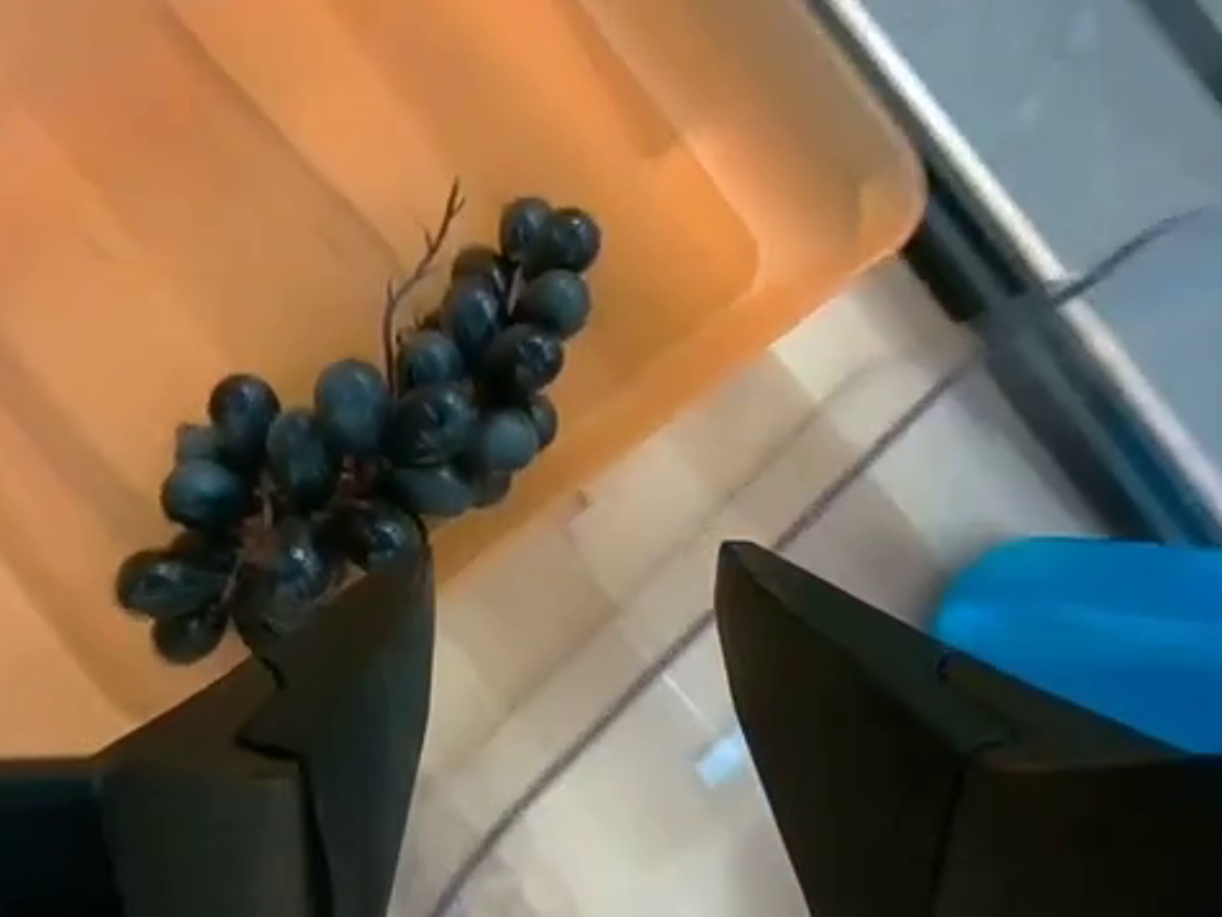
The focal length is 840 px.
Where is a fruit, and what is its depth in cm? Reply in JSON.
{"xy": [555, 301], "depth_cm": 20.6}
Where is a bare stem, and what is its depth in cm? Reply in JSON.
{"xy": [453, 199], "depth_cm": 25.0}
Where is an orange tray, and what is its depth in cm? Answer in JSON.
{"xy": [70, 199], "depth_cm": 23.8}
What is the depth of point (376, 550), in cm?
18.7
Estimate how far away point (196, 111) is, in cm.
24.3
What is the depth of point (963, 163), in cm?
26.2
